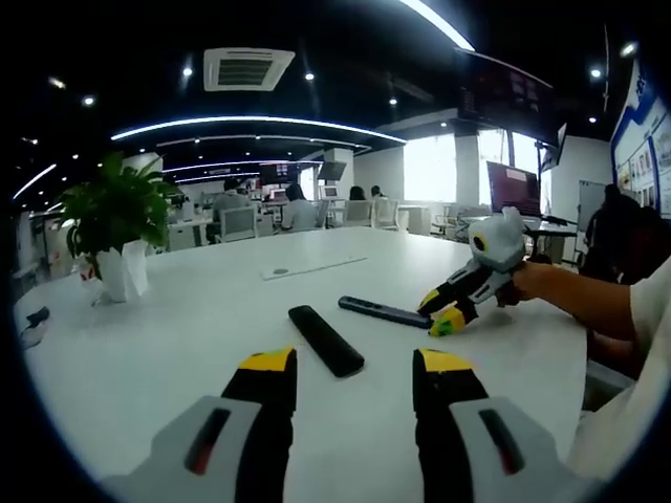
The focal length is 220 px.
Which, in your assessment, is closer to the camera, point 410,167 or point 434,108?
point 434,108

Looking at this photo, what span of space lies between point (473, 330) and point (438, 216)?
488.7cm

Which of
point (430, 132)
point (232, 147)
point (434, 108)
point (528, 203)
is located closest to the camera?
point (528, 203)

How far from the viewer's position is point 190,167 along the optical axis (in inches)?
189.45

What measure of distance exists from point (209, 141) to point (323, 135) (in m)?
3.04

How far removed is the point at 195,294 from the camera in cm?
37.8

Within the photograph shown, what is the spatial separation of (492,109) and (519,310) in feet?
2.73

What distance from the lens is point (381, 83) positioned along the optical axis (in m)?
2.71

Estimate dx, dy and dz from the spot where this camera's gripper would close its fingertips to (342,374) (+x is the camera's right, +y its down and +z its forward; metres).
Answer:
(-0.005, 0.069, 0.072)

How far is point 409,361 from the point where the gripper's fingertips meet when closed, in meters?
0.14

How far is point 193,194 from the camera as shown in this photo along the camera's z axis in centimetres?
507.2

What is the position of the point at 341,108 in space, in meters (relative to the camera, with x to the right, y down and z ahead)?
(-0.179, -2.882, 3.654)

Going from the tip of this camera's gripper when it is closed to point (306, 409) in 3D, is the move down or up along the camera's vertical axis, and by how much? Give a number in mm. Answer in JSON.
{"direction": "down", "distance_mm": 87}

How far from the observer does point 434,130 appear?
14.434ft

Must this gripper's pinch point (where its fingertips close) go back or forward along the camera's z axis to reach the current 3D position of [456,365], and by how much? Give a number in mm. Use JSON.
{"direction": "back", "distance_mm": 40}

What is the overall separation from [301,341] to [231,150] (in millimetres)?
6741

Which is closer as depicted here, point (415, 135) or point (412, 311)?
point (412, 311)

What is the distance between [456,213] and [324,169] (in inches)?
118.01

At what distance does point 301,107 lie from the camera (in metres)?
3.45

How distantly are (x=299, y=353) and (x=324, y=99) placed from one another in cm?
420.7

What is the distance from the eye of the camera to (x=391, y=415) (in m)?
0.15

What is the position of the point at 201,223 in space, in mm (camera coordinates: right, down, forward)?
(-2088, -438, 2571)

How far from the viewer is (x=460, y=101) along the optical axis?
0.64 m

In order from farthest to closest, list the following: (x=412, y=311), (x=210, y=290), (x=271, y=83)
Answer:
(x=271, y=83), (x=210, y=290), (x=412, y=311)

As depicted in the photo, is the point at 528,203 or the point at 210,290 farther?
the point at 528,203

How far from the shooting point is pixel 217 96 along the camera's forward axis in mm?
2378

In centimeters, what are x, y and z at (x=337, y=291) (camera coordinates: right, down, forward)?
(-2.5, 7.0, 41.5)
